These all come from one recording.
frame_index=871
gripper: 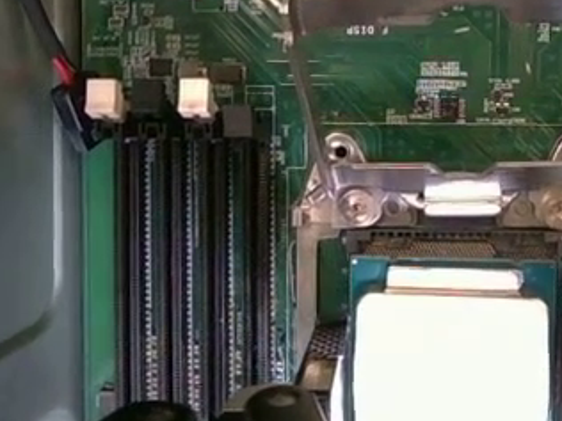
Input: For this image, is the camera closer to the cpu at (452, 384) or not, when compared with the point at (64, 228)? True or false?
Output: True
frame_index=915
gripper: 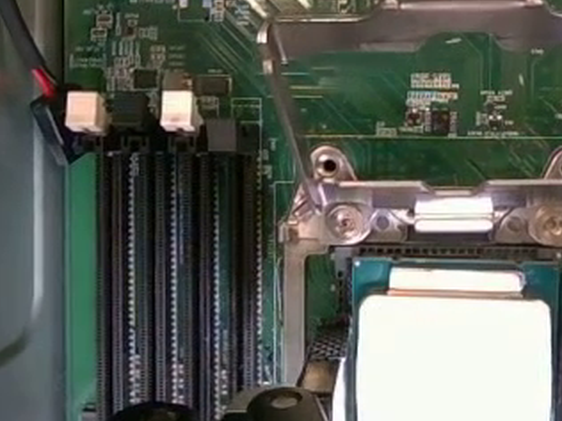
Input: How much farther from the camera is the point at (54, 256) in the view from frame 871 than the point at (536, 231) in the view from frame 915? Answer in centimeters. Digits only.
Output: 2.4
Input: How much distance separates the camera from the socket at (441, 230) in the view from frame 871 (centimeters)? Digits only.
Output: 16.0
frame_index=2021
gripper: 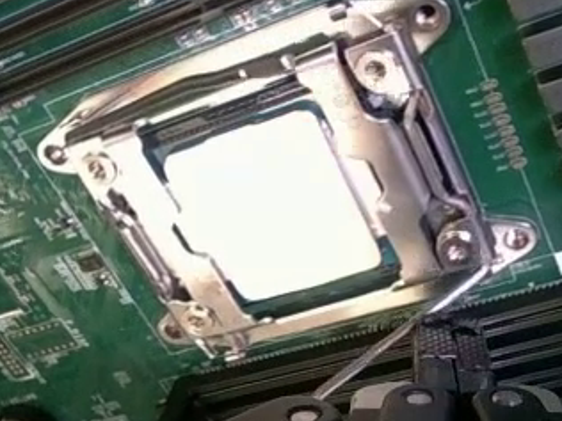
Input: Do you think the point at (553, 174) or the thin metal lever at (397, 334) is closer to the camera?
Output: point at (553, 174)
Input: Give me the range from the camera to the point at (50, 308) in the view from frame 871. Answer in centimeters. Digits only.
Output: 17.4
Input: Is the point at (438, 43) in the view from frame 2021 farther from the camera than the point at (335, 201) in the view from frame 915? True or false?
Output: False
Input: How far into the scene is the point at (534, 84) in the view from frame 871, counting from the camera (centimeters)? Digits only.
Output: 15.6
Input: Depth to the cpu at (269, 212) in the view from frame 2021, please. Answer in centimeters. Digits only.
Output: 15.9
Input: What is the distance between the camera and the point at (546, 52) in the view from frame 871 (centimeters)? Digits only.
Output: 15.4
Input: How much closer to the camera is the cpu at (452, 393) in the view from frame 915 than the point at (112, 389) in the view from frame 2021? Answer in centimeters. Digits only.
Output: 6.2
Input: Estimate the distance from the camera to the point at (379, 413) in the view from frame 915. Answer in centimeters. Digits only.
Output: 15.8
